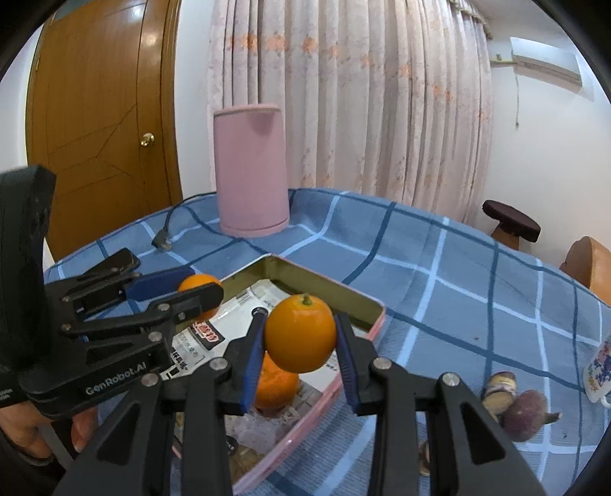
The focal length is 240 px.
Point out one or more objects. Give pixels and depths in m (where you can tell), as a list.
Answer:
- tray (325, 280): 0.234 m
- painted mug (601, 368)

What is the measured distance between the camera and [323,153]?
107.3 cm

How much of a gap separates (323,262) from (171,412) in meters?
0.295

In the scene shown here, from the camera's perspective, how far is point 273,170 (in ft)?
1.207

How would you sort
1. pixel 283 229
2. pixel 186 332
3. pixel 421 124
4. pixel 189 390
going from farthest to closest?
pixel 421 124, pixel 283 229, pixel 186 332, pixel 189 390

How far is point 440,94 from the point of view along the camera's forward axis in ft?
3.585

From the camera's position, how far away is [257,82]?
30.46 inches

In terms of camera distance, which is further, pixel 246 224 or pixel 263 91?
pixel 263 91

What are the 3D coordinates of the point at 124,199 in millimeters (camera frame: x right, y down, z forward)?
(-792, -281, 824)

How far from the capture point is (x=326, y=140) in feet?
3.421

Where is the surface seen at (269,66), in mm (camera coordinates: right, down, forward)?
(-126, -834, 737)

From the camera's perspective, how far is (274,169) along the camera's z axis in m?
0.368

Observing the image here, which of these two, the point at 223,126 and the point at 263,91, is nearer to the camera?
the point at 223,126

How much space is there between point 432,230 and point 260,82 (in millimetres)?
920

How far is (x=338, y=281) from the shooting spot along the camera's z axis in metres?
0.303

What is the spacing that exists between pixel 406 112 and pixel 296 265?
1320 mm

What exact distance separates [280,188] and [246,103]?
0.665 metres

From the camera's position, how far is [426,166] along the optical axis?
1.372 meters
